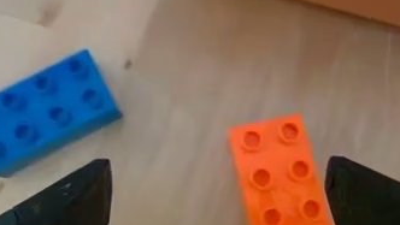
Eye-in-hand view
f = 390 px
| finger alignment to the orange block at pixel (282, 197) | Right 30 millimeters, then down 31 millimeters. |
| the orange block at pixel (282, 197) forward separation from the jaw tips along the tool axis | 40 millimeters. |
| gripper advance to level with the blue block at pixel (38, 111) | 63 millimeters. |
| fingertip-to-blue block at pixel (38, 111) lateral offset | Left 73 millimeters. |
